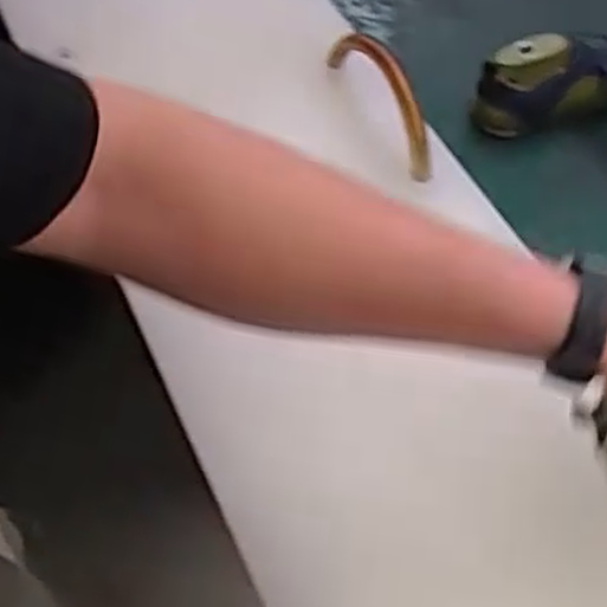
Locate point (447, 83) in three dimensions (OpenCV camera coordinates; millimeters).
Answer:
(135, -206, 836)

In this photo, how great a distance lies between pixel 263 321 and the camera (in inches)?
16.31

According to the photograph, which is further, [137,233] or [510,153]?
[510,153]

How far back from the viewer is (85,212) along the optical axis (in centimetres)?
37.6

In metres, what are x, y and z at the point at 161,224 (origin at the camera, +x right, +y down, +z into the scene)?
(-0.056, -0.032, 0.373)

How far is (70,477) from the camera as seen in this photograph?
0.588m

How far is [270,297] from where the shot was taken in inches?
15.58

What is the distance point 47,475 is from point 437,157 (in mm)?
324

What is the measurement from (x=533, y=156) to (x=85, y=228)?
45.6cm

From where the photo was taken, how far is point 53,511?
0.606 meters

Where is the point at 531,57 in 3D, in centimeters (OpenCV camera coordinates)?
(17.2, -18.5, 66.5)

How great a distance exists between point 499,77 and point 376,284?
1.175 feet

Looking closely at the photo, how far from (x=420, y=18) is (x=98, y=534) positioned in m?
0.508

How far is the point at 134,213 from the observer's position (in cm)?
37.2

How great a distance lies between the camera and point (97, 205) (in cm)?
37.4

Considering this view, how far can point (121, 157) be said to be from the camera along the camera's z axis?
36.4 cm

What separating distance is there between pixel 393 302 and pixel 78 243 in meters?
0.131

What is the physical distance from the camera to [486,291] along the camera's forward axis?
37.0 cm

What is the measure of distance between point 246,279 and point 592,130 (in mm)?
435
